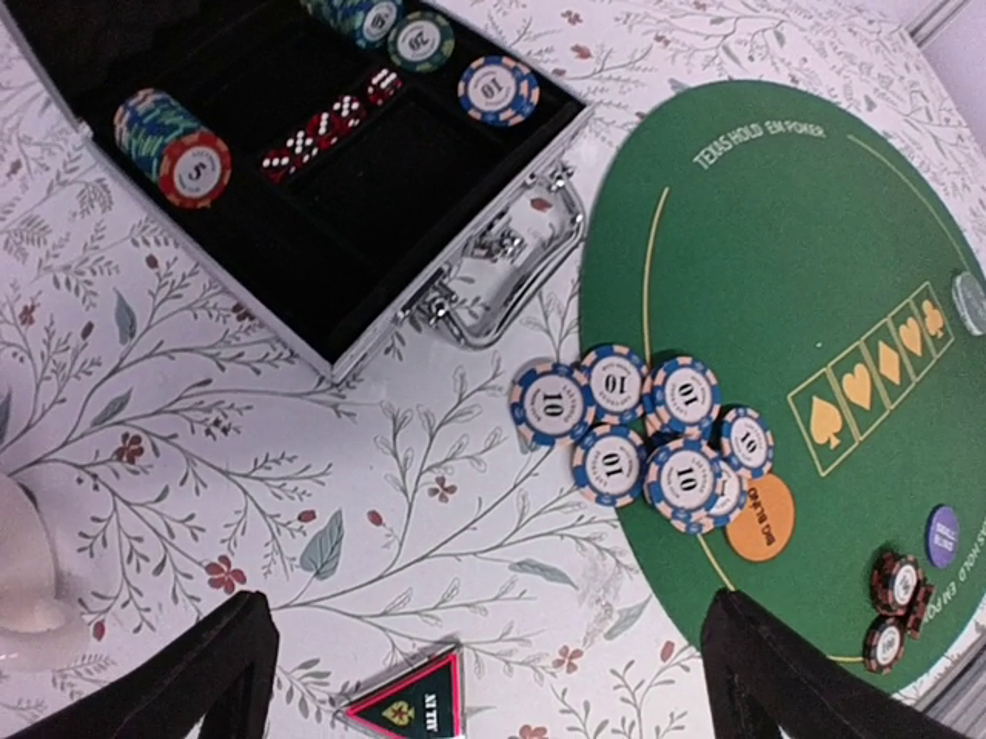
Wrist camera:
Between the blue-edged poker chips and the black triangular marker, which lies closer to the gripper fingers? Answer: The black triangular marker.
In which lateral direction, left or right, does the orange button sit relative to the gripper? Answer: Right.
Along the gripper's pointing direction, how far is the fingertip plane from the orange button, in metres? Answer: 0.127 m.
